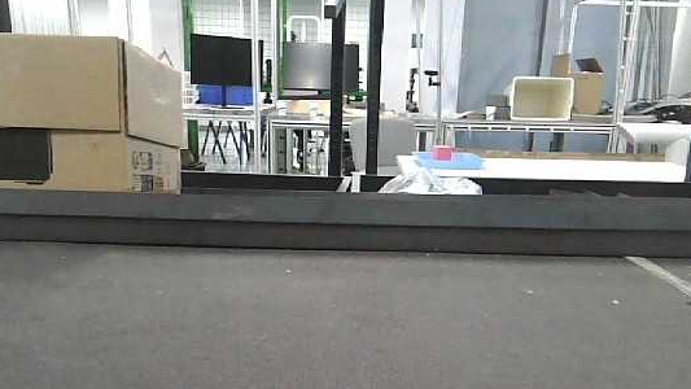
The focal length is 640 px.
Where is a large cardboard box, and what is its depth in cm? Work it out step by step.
Pixel: (73, 113)
Edges: (59, 188), (64, 37)
Size in the image = √((64 − 59)² + (188 − 37)²) = 151 px
Real size ≈ 20.9 cm
Distance from the camera = focal length × real size / size in the image = 640 × 20.9 / 151 = 88.6 cm
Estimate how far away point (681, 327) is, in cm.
66.2
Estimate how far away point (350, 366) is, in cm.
55.7
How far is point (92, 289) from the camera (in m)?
0.732
